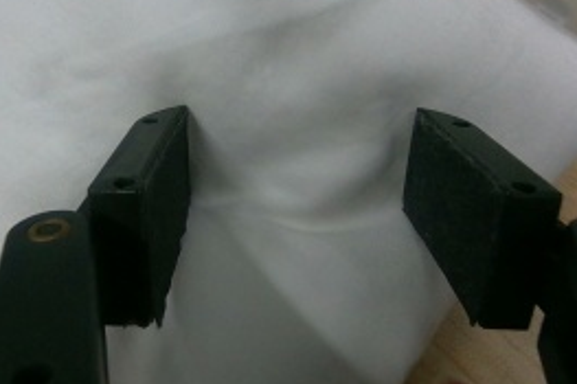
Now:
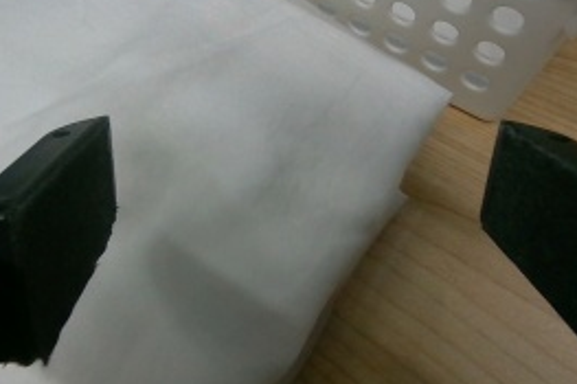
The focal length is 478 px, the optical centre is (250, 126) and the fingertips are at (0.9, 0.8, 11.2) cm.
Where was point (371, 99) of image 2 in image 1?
[529, 85]
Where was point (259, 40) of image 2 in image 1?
out of view
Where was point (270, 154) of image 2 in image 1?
[386, 145]
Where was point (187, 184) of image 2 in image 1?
[284, 172]
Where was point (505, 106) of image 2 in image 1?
out of view
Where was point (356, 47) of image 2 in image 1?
[513, 8]
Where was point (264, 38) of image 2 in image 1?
out of view
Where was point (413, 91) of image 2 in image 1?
out of view
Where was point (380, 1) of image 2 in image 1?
out of view
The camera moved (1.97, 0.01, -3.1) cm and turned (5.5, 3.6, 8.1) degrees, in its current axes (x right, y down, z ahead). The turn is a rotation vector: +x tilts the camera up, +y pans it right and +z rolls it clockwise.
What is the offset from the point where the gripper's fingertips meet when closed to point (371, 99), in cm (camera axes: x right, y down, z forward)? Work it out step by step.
Match in image 1: (529, 85)
Lens distortion: small
Corrected for the turn = (529, 85) rotated by (-5.5, -3.6, -8.1) degrees = (483, 96)
Parallax in x = 483 − 371 = 112 px
Pixels from centre = 483 − 250 = 233 px
Depth = (focal length × move right − pixels from centre × move ahead) / parallax = (478 × 1.97 − 233 × (-3.1)) / 112 = (941.66 − (-722.3)) / 112 = 1663.96 / 112 = 14.9 cm
Right of the camera = (x − centre x) × depth / focal length = (371 − 250) × 14.9 / 478 = 3.8 cm
Down from the camera = (y − centre y) × depth / focal length = (99 − 126) × 14.9 / 478 = -0.8 cm
From the fingertips = (right, down, depth) − fingertips = (3.8, -0.8, 14.9) − (0.9, 0.8, 11.2) = (2.9, -1.6, 3.7) cm
Is that point where the fingertips would close? no
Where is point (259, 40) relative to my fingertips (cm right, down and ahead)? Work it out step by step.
Match in image 1: out of view, so can't triangulate
Estimated depth ≈ 16.4 cm
Right of the camera = (x − centre x) × depth / focal length = (259 − 250) × 16.4 / 478 = 0.3 cm
Down from the camera = (y − centre y) × depth / focal length = (40 − 126) × 16.4 / 478 = -3.0 cm
From the fingertips = (right, down, depth) − fingertips = (0.3, -3.0, 16.4) − (0.9, 0.8, 11.2) = (-0.6, -3.8, 5.2) cm
Is that point where the fingertips would close? no
